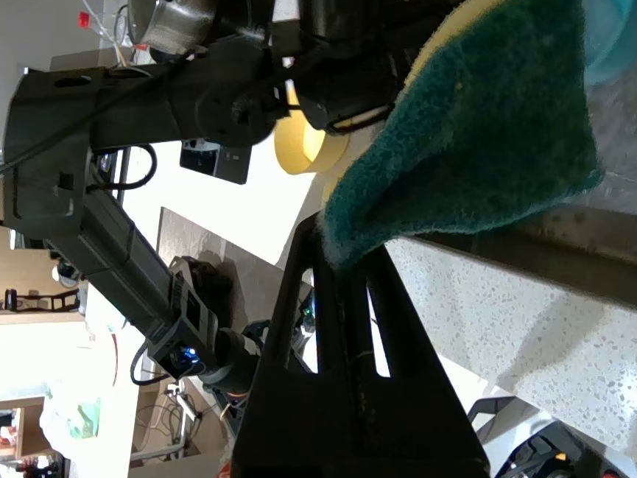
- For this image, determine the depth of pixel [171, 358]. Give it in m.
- 0.581 m
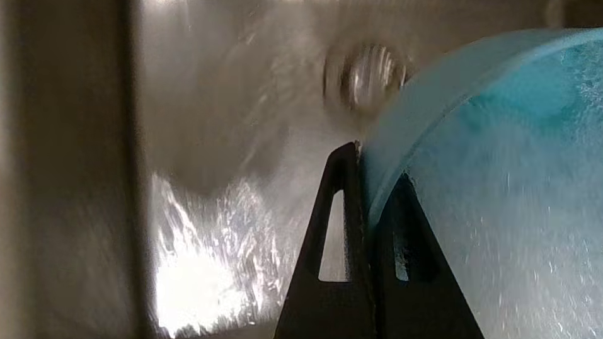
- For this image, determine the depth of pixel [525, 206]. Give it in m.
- 0.155 m
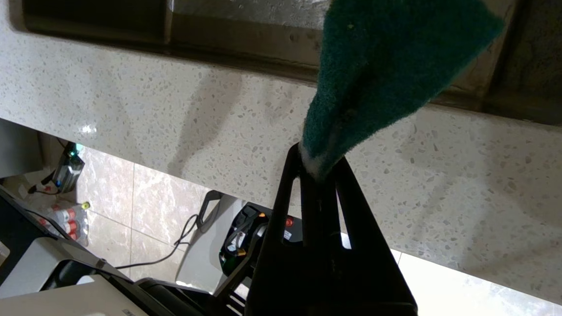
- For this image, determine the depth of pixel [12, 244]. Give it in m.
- 0.413 m
